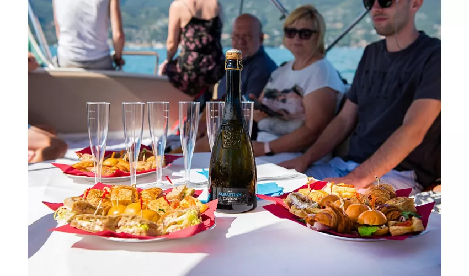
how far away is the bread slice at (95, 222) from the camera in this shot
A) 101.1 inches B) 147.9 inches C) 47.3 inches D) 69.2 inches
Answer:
C
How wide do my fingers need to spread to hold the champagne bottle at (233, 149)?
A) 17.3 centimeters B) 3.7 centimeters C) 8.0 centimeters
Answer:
C
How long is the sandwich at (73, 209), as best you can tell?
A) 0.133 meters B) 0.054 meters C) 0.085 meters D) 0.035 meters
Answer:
C
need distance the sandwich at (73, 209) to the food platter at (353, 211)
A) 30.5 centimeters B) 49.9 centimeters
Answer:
B
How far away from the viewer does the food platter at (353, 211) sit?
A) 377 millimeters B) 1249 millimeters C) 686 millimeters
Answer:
B
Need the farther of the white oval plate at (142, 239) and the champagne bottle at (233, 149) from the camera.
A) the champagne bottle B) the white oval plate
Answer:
A
